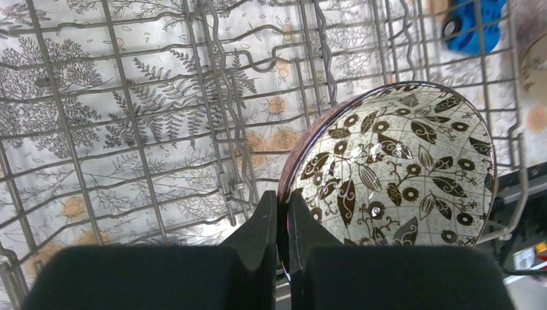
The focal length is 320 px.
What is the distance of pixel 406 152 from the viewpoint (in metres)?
0.180

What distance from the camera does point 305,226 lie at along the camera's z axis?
9.7 cm

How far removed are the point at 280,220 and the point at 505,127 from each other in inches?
17.50

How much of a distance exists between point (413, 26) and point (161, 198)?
0.341 metres

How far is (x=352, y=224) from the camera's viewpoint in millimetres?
190

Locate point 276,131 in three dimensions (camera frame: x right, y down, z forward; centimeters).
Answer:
(0.3, -2.6, 34.5)

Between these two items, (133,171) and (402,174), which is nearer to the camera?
(402,174)

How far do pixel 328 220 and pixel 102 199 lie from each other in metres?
0.236

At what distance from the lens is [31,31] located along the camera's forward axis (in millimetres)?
283

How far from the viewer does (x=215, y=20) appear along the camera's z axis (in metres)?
0.316

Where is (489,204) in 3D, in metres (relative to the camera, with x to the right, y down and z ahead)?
(0.112, 0.026, 0.159)

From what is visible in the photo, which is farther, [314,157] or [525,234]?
[525,234]

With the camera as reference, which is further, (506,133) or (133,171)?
(506,133)

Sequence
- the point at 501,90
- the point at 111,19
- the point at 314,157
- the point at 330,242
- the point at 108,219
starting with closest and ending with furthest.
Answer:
the point at 330,242 < the point at 314,157 < the point at 111,19 < the point at 108,219 < the point at 501,90

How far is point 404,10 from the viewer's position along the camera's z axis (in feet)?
1.184

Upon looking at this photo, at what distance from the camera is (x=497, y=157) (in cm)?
42.6

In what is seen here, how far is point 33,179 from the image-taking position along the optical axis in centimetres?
30.2

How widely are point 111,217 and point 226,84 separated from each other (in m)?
0.167

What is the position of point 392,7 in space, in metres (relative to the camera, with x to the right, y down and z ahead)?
(0.137, -0.169, 0.358)

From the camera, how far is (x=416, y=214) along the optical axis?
186mm

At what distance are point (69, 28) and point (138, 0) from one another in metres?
0.066

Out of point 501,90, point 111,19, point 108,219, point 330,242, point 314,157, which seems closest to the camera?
point 330,242
